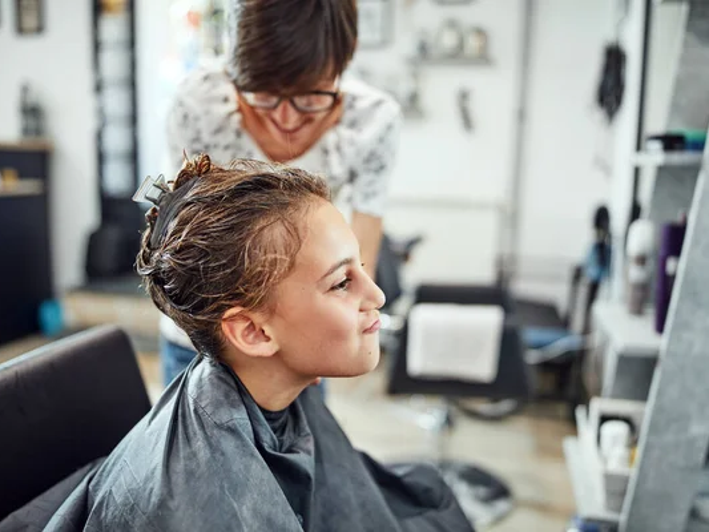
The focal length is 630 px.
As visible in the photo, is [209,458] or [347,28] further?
[347,28]

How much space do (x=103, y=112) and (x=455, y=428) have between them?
318 centimetres

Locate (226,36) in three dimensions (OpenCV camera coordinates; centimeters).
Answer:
(-22, -40, 111)

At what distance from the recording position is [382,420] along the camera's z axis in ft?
9.44

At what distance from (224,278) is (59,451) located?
42 cm

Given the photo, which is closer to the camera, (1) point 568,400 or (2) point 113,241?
(1) point 568,400

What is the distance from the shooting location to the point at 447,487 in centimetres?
113

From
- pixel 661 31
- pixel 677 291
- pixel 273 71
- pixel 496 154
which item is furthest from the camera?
pixel 496 154

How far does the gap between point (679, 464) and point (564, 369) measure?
176cm

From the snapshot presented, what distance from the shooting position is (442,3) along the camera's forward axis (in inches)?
152

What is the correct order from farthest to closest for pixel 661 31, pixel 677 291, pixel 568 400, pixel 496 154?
pixel 496 154 → pixel 568 400 → pixel 661 31 → pixel 677 291

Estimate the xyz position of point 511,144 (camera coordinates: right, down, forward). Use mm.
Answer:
(969, -752, 3949)

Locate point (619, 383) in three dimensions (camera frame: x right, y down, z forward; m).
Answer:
(0.70, 0.31, 1.69)

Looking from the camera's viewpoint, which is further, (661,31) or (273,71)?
(661,31)

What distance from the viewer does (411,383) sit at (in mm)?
2272

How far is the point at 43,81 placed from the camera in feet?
14.3

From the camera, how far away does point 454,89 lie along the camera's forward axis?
3.94 metres

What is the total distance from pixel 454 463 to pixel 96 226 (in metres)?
3.06

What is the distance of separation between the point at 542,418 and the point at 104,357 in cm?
237

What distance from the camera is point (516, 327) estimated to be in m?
2.34

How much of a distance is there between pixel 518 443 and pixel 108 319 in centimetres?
260

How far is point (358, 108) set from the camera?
1175mm

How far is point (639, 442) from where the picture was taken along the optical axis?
1386mm
